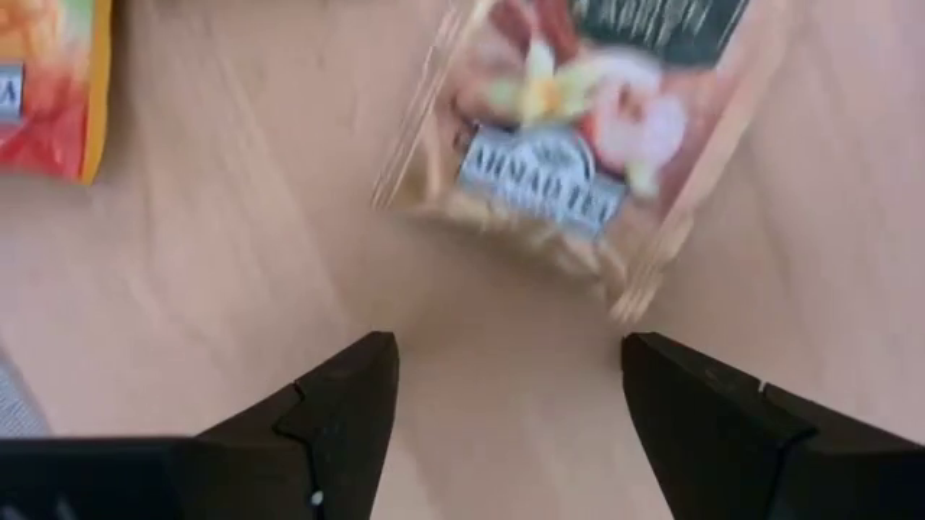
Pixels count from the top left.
Prompt: which way to nudge the arm for the pale tea sachet at pixel <586, 122>, left or right
Response: In this image, the pale tea sachet at pixel <586, 122> sits on the gripper's right.

Prompt: What's the distance from the claw tips to the orange sachet at pixel <51, 78>? A rough figure will do.
Response: Right now, the orange sachet at pixel <51, 78> is 4 inches from the gripper tips.

Prompt: camera to the pale tea sachet at pixel <586, 122> distance pls
A rough figure will do.
Response: The estimated depth of the pale tea sachet at pixel <586, 122> from the camera is 4 inches.

